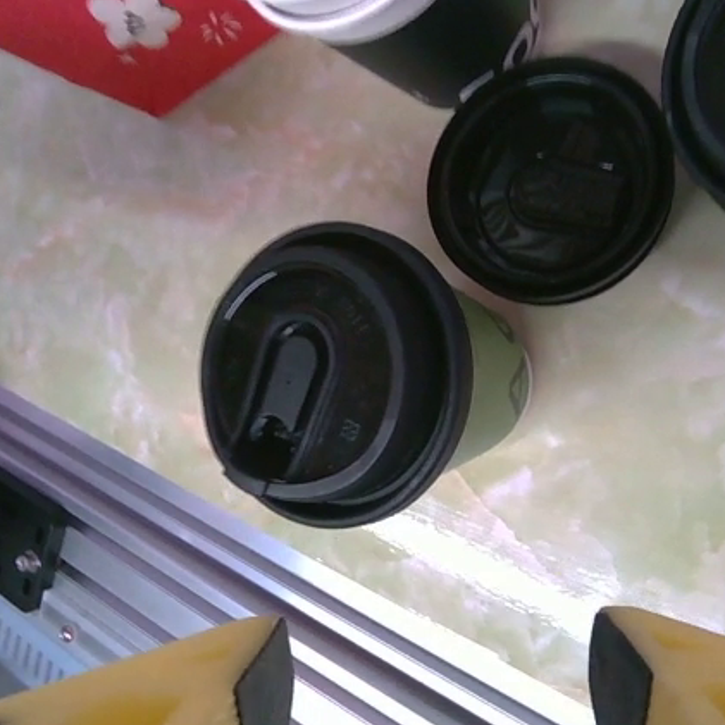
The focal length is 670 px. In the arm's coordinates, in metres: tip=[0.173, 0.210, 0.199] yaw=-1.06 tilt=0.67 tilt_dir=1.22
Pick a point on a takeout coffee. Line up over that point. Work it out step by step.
Takeout coffee: at (489, 379)
Where the gripper would land: (661, 492)
Gap right in the picture: about -0.037 m
Gap up in the picture: about 0.042 m
Picture right, in the arm's axes = (cos(yaw), sin(yaw)) = (cos(-1.06), sin(-1.06)) = (0.489, -0.872)
Picture up, in the arm's axes = (-sin(yaw), cos(yaw)) = (0.872, 0.489)
Move = gap right * picture right + gap up * picture up = -0.037 * (0.489, -0.872) + 0.042 * (0.872, 0.489) = (0.019, 0.053) m
New position = tip + move = (0.173, 0.210) + (0.019, 0.053) = (0.192, 0.263) m
Length of the move = sqrt(0.019^2 + 0.053^2) = 0.056 m
Lined up before the move (within 0.02 m)? 0.056 >= 0.02, so no
